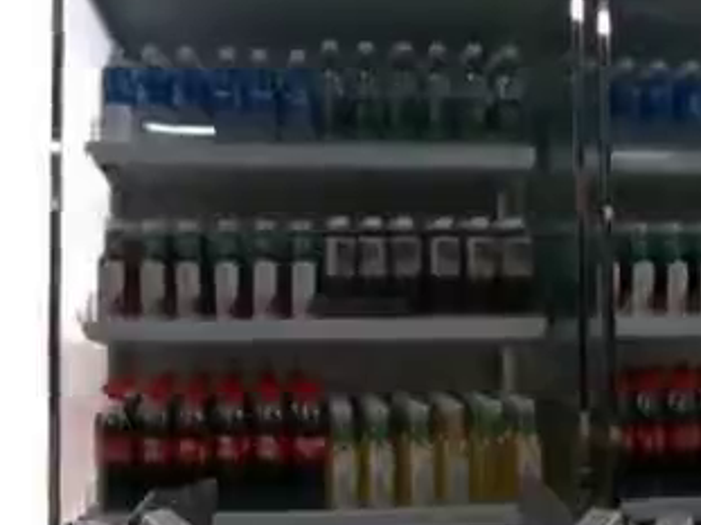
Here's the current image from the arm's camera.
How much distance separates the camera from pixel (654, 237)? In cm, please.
Approximately 155.9 cm.
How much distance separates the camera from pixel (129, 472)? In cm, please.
Approximately 134.1 cm.
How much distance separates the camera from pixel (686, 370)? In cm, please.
Approximately 164.7 cm.
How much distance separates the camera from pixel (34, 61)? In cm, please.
Approximately 201.8 cm.
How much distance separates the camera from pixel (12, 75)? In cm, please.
Approximately 200.6 cm.
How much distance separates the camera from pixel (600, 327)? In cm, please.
Approximately 133.1 cm.
